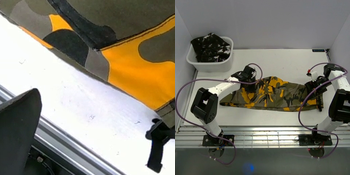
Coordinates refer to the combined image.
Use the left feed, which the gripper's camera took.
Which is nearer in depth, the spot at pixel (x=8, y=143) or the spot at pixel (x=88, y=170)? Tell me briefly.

It's the spot at pixel (x=8, y=143).

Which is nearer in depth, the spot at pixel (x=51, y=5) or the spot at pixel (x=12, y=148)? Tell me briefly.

It's the spot at pixel (x=12, y=148).

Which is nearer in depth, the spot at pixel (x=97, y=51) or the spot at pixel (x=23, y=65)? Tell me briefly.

It's the spot at pixel (x=97, y=51).

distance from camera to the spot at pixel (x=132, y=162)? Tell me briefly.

I'd estimate 30.7 centimeters.

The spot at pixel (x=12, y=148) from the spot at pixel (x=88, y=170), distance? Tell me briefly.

25.2 centimeters

